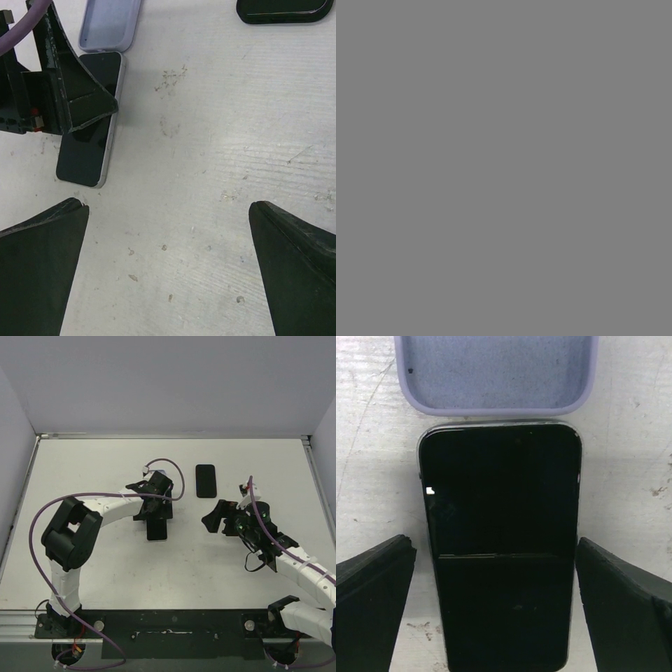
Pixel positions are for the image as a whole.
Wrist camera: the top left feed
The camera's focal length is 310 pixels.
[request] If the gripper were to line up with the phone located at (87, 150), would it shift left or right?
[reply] Left
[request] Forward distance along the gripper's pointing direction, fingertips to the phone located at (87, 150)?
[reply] 14.2 centimetres
